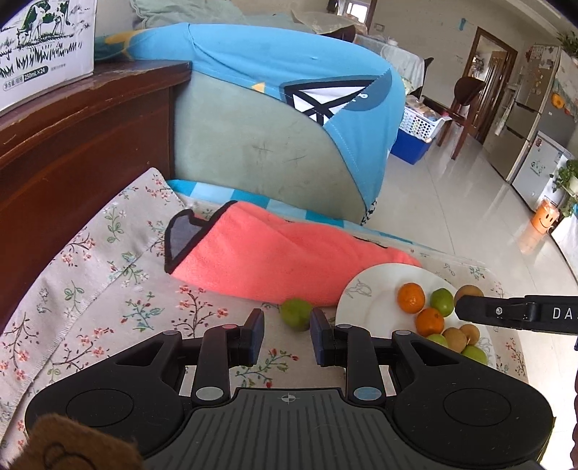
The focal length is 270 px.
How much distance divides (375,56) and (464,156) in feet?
9.043

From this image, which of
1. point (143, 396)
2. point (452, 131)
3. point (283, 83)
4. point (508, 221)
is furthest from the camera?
point (452, 131)

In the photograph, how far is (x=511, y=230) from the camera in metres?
1.324

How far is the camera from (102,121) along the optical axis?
0.206 m

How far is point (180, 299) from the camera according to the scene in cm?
23.6

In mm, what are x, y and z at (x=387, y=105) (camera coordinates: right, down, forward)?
(119, -177, 281)

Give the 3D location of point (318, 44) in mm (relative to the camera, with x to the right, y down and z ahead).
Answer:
(35, -248, 256)

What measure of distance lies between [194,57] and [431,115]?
1.535m

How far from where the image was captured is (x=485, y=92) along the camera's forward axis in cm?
320.0

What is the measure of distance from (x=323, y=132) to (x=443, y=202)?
4.129 feet

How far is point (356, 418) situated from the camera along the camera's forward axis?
2.03 inches

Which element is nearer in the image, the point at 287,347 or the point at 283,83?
the point at 287,347

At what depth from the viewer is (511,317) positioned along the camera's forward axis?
12.6 cm

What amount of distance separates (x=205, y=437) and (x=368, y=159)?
345 millimetres

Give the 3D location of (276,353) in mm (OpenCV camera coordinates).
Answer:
(-11, 88, 218)

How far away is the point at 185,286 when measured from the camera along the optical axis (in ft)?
0.816

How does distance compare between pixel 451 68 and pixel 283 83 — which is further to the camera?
pixel 451 68

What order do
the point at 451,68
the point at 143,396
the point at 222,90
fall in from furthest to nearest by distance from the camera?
the point at 451,68
the point at 222,90
the point at 143,396

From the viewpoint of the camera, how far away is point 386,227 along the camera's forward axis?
0.979 meters

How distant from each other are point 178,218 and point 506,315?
34.0cm

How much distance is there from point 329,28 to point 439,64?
10.181ft

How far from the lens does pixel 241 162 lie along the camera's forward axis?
0.380 metres

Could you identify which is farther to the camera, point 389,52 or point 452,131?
point 452,131
